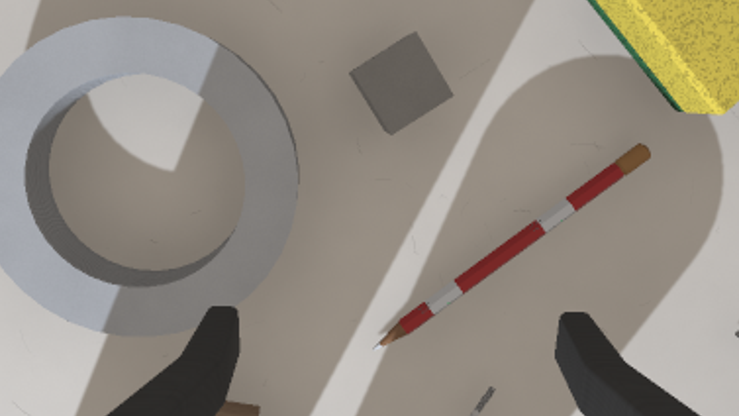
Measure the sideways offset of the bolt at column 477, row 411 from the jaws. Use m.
Right: 0.04m.

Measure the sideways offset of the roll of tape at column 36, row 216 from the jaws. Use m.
Left: 0.12m.

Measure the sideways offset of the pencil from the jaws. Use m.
Right: 0.05m.

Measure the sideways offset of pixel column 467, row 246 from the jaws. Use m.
Right: 0.03m.

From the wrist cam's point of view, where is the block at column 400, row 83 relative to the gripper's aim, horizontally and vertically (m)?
Right: 0.01m; up: 0.04m.

